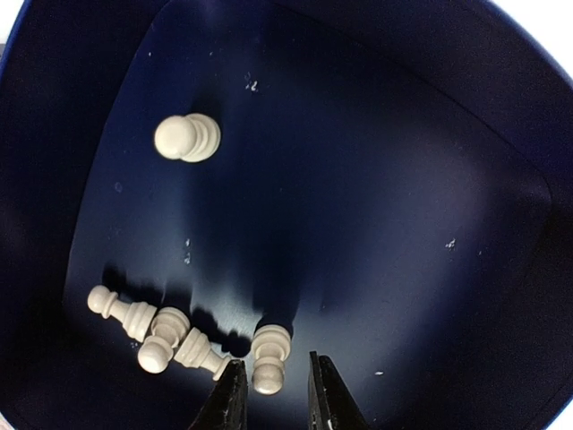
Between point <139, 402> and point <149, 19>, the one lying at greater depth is point <139, 402>.
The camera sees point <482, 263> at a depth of 10.6 cm.
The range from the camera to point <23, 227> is 7.6 cm.
